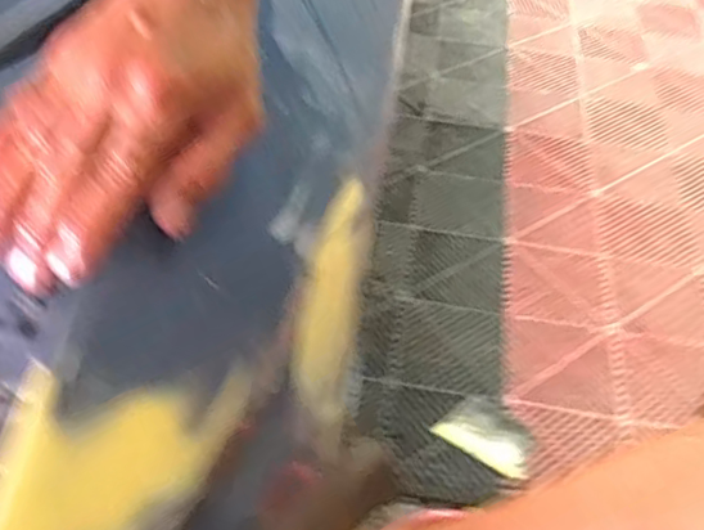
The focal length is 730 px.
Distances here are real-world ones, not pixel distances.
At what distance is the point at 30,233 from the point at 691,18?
8.219 feet

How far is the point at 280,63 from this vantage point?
17.57 inches

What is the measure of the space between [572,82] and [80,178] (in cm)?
190.4

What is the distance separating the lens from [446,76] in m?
1.982

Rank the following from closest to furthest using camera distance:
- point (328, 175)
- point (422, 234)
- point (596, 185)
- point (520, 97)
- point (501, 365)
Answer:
point (328, 175) < point (501, 365) < point (422, 234) < point (596, 185) < point (520, 97)

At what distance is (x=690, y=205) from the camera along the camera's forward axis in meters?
1.699

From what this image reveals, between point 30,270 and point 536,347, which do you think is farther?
point 536,347

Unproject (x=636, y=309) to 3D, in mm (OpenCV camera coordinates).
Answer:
(563, 88, 1451)

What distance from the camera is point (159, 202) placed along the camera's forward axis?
34.4 centimetres

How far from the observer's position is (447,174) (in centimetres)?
170.2

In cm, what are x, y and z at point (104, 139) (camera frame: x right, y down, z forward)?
(-11.0, -5.6, 32.7)

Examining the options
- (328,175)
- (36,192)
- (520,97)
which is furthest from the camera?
(520,97)

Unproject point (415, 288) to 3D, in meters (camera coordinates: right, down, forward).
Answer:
(0.123, 0.046, 1.422)

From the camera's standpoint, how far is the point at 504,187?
1691mm

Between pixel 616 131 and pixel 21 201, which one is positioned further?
pixel 616 131

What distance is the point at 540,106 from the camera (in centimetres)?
193.3

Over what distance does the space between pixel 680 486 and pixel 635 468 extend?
22 millimetres

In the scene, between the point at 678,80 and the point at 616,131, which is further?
the point at 678,80

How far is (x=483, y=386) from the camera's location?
129.0 centimetres

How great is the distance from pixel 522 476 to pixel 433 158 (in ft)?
2.690

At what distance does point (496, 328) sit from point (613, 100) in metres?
0.932

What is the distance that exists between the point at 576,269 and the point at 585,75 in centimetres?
79.7

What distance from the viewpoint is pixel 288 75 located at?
17.73 inches
